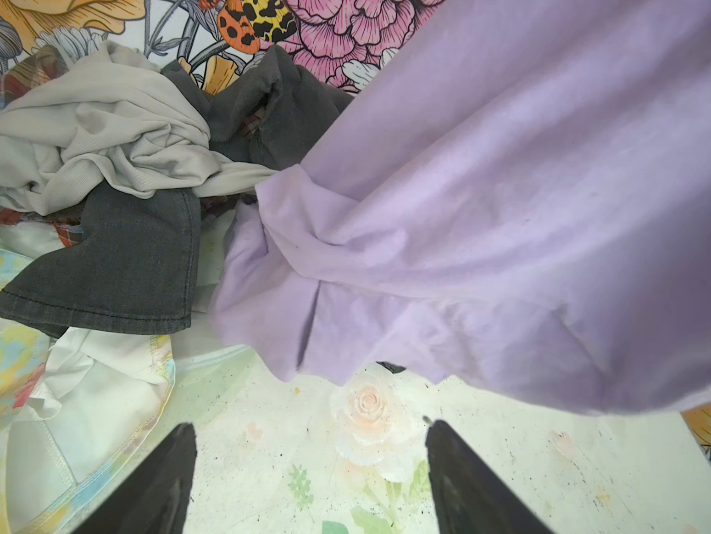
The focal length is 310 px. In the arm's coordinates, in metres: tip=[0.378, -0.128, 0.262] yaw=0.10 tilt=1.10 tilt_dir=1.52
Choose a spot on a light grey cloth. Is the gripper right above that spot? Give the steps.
Light grey cloth: at (108, 123)
Where the gripper would land: (235, 483)
Gap right in the image ≈ -0.151 m
Gap up in the image ≈ 0.233 m
Image right, in the arm's axes = (cos(yaw), sin(yaw)) = (cos(0.10), sin(0.10)) = (0.995, 0.100)
Image up, in the arm's axes = (-sin(yaw), cos(yaw)) = (-0.100, 0.995)
Move = gap right × image right + gap up × image up = -0.151 × (0.995, 0.100) + 0.233 × (-0.100, 0.995) = (-0.174, 0.217) m
New position = tip + move = (0.378, -0.128) + (-0.174, 0.217) = (0.204, 0.089) m
Distance to move = √((-0.174)² + 0.217²) = 0.278 m
Lined up (within 0.02 m)? 0.278 ≥ 0.02, so no
